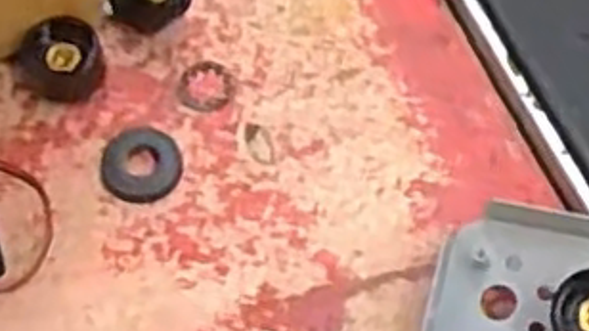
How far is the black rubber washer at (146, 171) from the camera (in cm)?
45.3
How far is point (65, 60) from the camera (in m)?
0.45
